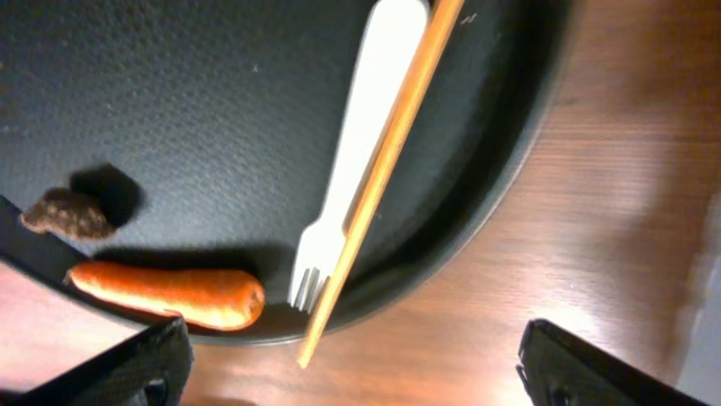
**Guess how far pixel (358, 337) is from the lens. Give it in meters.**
0.232m

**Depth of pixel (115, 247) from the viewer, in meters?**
0.230m

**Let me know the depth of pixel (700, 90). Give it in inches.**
5.4in

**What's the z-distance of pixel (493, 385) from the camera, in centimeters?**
22.8cm

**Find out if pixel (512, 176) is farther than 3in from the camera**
Yep

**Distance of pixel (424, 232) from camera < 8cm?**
Nope

